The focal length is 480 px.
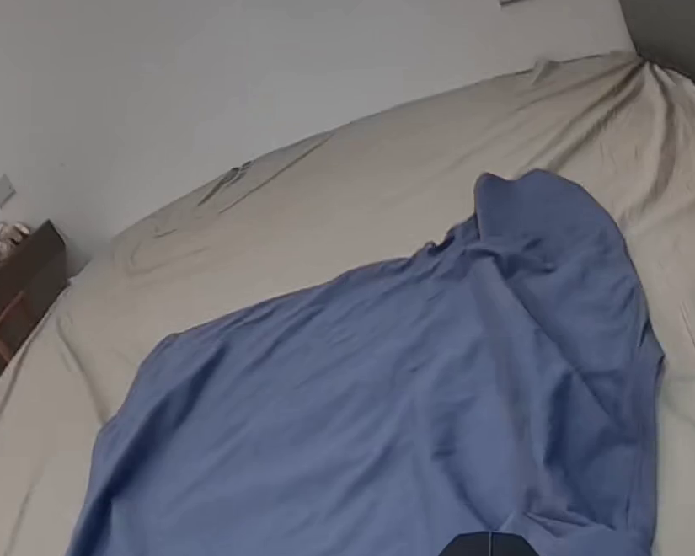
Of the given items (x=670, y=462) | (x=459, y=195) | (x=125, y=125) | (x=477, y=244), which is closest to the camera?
(x=670, y=462)

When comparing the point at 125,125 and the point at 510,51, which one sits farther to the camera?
the point at 125,125

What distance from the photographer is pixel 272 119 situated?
4.995 ft

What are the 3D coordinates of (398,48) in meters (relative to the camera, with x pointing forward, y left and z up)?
(1.318, -0.112, 0.672)

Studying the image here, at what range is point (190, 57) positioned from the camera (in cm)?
144.9

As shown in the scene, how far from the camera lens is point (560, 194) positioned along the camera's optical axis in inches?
21.05

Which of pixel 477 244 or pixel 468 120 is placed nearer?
pixel 477 244

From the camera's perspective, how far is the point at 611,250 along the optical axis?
16.08 inches

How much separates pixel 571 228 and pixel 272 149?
1.27 meters

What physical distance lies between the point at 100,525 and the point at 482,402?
43.8 centimetres

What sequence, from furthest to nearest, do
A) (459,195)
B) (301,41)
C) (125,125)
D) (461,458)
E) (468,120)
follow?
(125,125), (301,41), (468,120), (459,195), (461,458)

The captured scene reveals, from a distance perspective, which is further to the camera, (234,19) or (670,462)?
(234,19)

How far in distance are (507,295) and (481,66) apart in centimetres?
110.8

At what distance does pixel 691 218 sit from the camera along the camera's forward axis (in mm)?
400

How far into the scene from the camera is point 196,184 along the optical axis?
5.617 ft

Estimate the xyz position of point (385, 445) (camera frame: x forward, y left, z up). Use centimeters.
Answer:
(35.9, -2.6, -13.0)

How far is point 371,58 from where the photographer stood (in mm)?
1352

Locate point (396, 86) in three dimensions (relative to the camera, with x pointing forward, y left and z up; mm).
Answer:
(1383, -120, 576)

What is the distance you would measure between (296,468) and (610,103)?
31.59 inches

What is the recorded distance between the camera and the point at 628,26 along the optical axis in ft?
3.42

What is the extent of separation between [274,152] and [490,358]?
133.7 centimetres

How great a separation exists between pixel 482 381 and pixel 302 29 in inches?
51.37

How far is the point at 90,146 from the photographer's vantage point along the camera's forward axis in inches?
66.82
